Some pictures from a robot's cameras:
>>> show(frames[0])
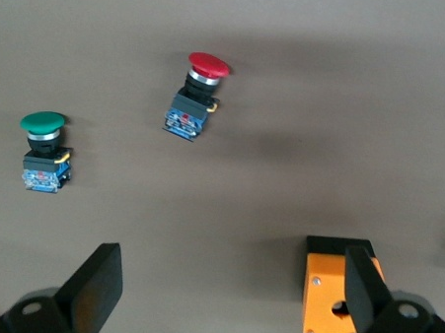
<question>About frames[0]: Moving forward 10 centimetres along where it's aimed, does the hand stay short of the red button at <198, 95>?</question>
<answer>yep</answer>
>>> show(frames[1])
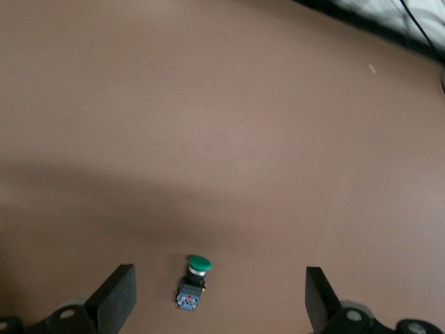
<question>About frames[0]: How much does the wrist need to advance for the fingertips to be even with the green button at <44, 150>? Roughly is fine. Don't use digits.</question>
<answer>twenty-two centimetres</answer>
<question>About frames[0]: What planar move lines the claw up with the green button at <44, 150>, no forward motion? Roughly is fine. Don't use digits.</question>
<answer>twenty centimetres left, zero centimetres up</answer>
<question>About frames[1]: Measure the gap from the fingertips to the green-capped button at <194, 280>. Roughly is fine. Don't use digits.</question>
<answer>thirty-two centimetres</answer>
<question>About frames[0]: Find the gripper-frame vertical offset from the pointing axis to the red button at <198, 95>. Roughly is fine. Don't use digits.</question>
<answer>six centimetres up</answer>
